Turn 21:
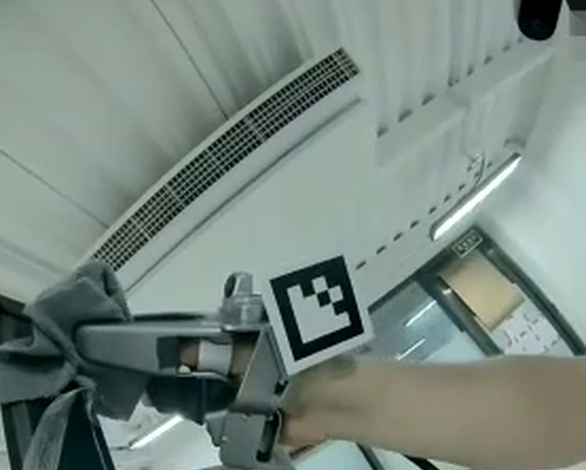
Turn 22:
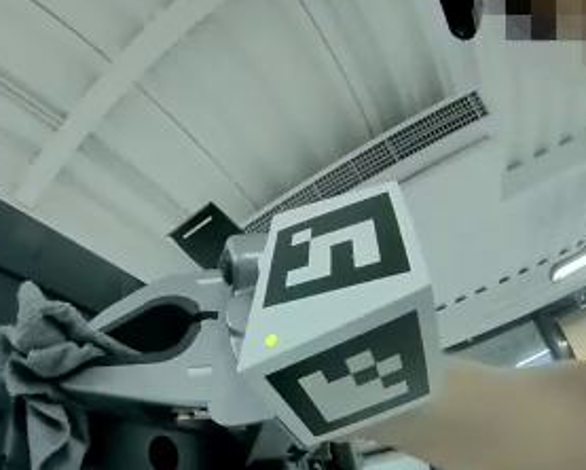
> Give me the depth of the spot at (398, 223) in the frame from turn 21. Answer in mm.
The camera is 3445 mm from the spot at (398, 223) in the frame from turn 21.
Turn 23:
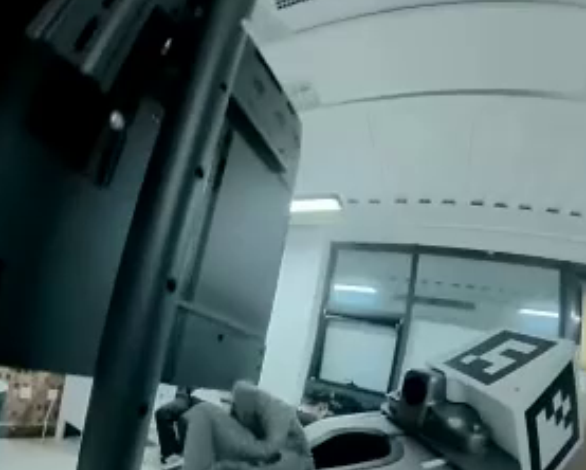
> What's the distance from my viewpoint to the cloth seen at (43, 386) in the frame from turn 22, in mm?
Close to 123 mm.
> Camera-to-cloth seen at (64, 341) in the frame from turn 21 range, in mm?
It's roughly 165 mm from the lens.
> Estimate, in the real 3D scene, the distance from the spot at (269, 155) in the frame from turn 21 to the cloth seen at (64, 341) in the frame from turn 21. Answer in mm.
Just about 1281 mm.
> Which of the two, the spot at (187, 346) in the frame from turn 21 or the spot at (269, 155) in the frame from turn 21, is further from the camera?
The spot at (269, 155) in the frame from turn 21 is the farther one.
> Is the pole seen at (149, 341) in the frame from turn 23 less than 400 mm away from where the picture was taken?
yes
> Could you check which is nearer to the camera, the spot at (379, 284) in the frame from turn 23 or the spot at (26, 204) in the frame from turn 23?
The closer one is the spot at (26, 204) in the frame from turn 23.
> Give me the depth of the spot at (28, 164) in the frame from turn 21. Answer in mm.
It's about 998 mm away.
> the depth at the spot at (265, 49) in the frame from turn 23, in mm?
1779 mm or so.
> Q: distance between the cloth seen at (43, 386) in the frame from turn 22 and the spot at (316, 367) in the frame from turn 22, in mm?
146 mm or so.
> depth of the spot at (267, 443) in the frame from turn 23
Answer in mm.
The depth is 116 mm.
